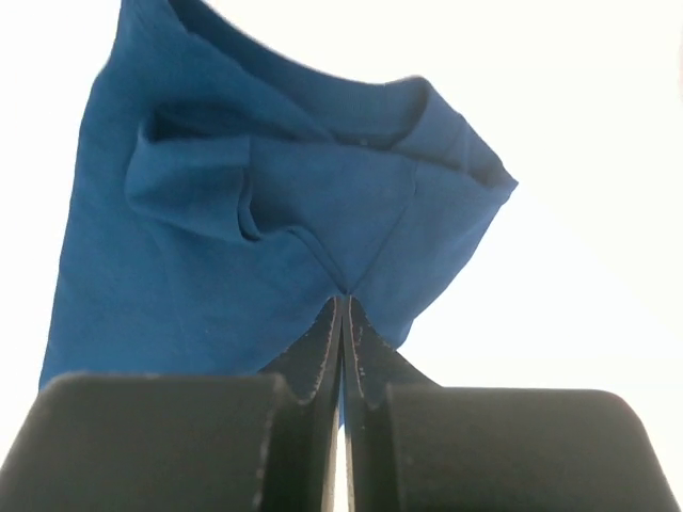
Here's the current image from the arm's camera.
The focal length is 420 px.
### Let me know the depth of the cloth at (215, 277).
0.225 meters.

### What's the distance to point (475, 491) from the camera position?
0.029 meters.

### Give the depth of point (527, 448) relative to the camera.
0.030 meters.

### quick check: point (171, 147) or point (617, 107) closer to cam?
Point (171, 147).

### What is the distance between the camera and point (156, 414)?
0.032 meters.

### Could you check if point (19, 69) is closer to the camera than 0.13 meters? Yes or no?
No.

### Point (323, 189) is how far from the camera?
0.212 meters.

